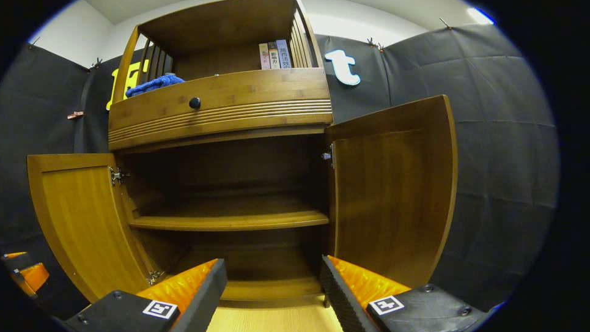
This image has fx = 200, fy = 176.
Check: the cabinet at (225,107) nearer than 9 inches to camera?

no

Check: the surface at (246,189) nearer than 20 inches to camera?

no

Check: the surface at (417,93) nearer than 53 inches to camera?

yes

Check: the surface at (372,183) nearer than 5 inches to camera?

no

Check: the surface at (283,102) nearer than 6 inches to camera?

no

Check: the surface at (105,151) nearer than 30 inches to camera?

yes

